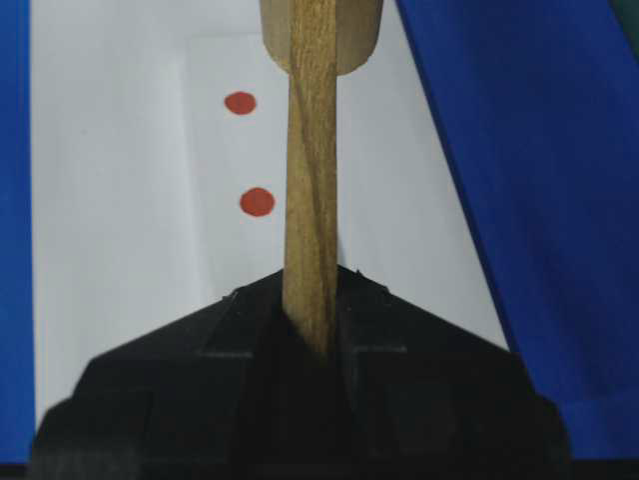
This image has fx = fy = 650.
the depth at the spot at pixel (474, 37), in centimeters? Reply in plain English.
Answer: From where the picture was taken, the spot at pixel (474, 37) is about 43.2 centimeters away.
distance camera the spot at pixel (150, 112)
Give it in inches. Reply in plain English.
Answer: The camera sees the spot at pixel (150, 112) at a depth of 14.7 inches.
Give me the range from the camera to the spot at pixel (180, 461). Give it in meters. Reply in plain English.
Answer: Seen from the camera, the spot at pixel (180, 461) lies at a depth of 0.064 meters.
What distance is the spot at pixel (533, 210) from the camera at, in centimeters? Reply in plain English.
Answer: The spot at pixel (533, 210) sits 37.5 centimeters from the camera.
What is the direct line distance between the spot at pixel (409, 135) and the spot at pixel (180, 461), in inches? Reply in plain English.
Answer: The distance of the spot at pixel (409, 135) from the spot at pixel (180, 461) is about 13.4 inches.
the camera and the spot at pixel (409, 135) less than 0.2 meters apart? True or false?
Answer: false
